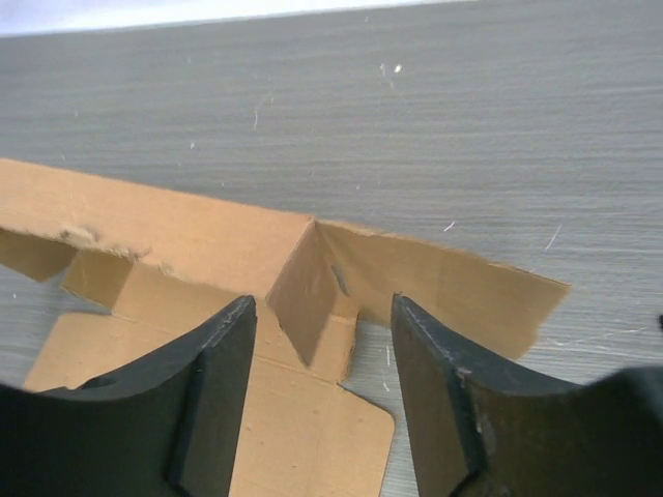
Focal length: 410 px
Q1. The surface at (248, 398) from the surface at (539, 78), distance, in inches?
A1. 17.4 inches

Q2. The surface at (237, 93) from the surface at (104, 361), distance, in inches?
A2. 13.6 inches

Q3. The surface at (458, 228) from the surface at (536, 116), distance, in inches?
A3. 5.9 inches

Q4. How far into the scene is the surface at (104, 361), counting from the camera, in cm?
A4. 40.8 centimetres

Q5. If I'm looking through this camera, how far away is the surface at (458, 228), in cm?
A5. 38.9 centimetres

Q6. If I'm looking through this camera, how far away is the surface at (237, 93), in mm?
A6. 507 millimetres

